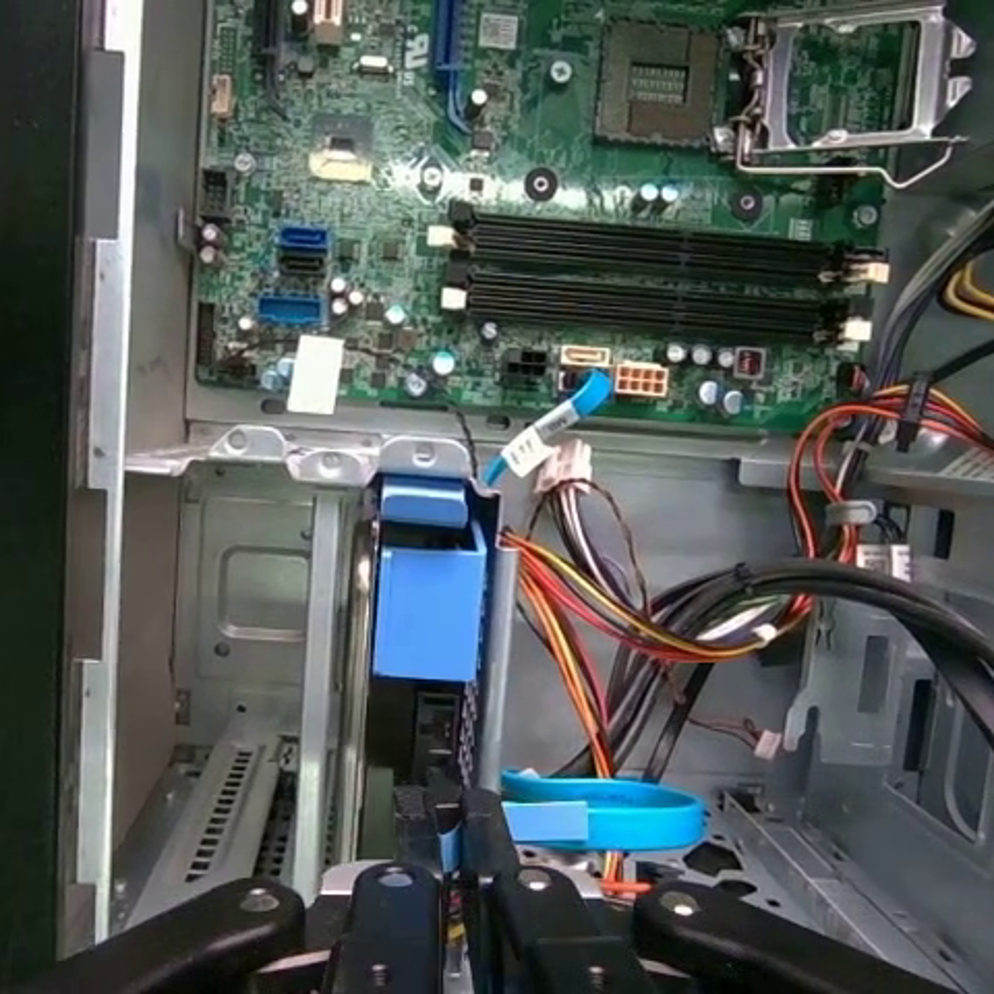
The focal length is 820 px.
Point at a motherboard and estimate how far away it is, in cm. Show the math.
Position in the image: (498, 195)
Opposite edges: (201, 180), (876, 223)
Apparent size = √((876 - 201)² + (223 - 180)²) = 676 px
True size ≈ 24.3 cm
Distance from the camera = focal length · true size / apparent size = 820 · 24.3 / 676 = 29.5 cm
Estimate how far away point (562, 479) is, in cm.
29.4
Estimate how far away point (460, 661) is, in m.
0.164
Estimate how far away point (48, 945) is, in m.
0.151
